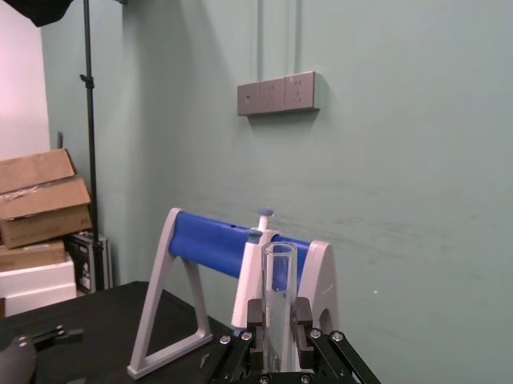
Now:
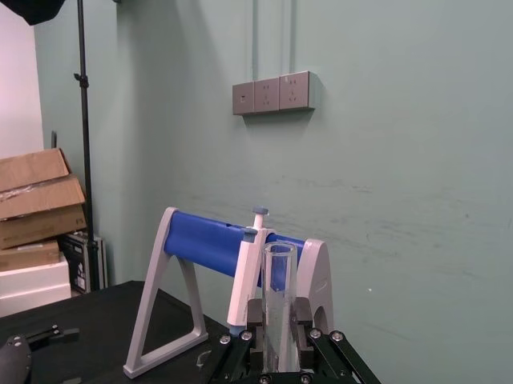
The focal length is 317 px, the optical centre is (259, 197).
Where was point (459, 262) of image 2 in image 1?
[467, 265]
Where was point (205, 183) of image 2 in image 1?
[210, 184]
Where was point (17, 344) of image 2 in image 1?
[22, 344]
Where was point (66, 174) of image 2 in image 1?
[71, 174]
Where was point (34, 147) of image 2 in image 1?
[40, 148]
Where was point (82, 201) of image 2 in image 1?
[87, 201]
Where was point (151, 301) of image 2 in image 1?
[156, 301]
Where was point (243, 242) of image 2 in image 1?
[247, 244]
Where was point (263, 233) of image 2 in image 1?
[268, 234]
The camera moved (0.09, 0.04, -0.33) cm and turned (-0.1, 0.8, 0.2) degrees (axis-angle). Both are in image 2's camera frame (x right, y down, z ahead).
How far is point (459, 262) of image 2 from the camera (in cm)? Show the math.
Match in image 1: (467, 265)
Lens distortion: small
Without the rotation = (467, 265) rotated by (0.1, -0.8, -0.2) degrees = (461, 263)
Disparity in x = 461 - 459 = 2 px, too small to triangulate
Estimated depth ≈ 61.3 cm
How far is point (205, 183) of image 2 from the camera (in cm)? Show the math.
Match in image 1: (210, 184)
Lens distortion: small
Without the rotation = (210, 184) rotated by (0.1, -0.8, -0.2) degrees = (205, 184)
Disparity in y = 184 - 183 = 1 px, too small to triangulate
Estimated depth ≈ 110.3 cm
